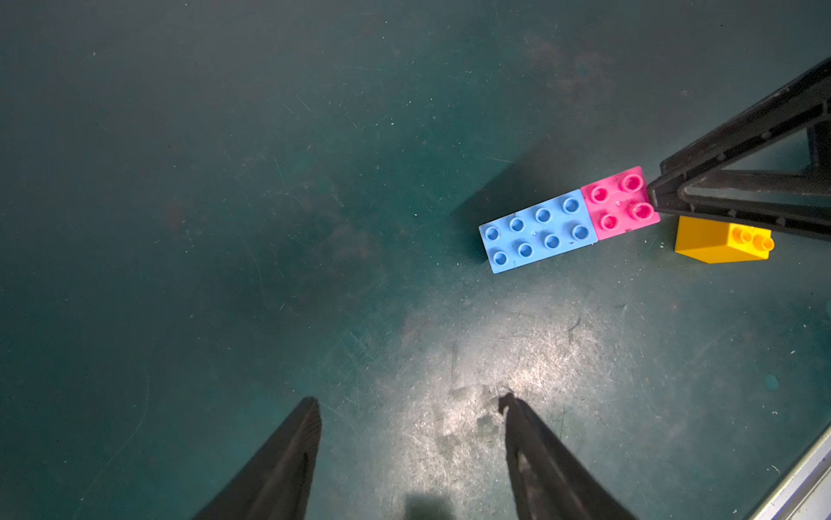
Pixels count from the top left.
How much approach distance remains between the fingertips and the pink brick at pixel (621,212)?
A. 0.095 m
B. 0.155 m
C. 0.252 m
A.
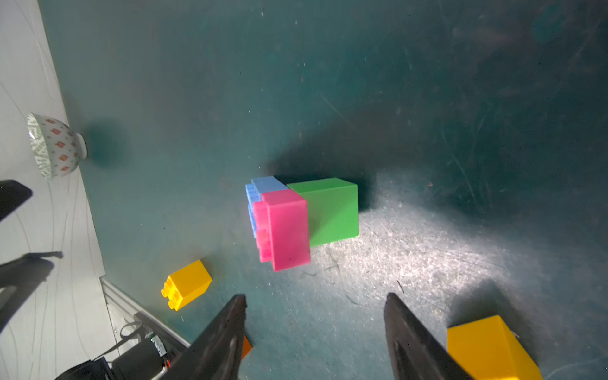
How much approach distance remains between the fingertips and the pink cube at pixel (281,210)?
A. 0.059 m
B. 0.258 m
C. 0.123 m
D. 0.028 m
D.
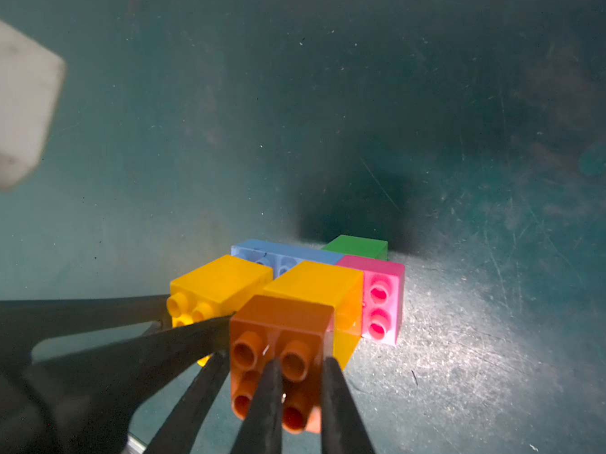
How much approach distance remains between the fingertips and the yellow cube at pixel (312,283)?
0.031 m
